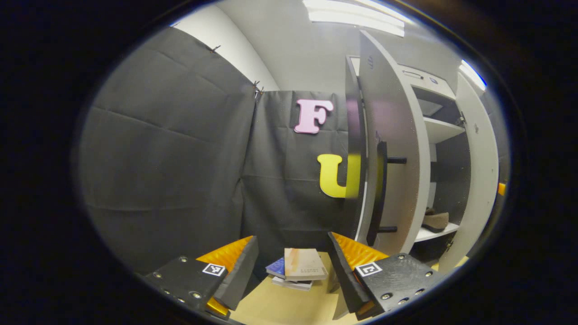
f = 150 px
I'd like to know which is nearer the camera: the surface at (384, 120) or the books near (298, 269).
surface at (384, 120)
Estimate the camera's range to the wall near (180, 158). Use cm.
56.5
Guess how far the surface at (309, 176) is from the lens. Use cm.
101.6
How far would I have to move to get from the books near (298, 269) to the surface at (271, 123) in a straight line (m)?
1.129
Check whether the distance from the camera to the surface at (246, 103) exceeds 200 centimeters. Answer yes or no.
no
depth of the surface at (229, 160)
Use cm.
89.4
